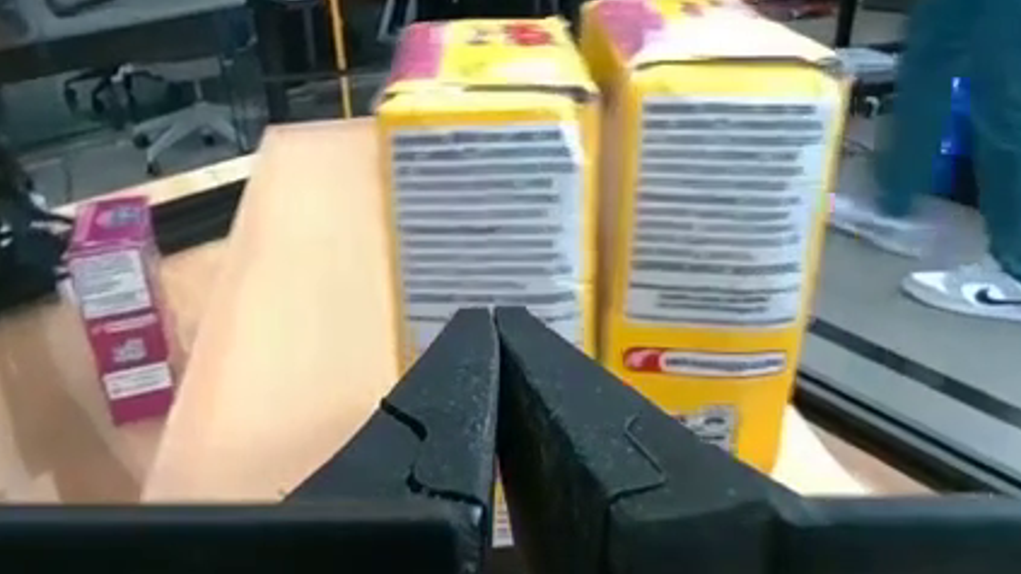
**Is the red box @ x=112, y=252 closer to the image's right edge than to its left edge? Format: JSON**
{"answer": "no"}

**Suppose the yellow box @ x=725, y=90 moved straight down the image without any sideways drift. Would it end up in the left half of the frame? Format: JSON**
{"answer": "no"}

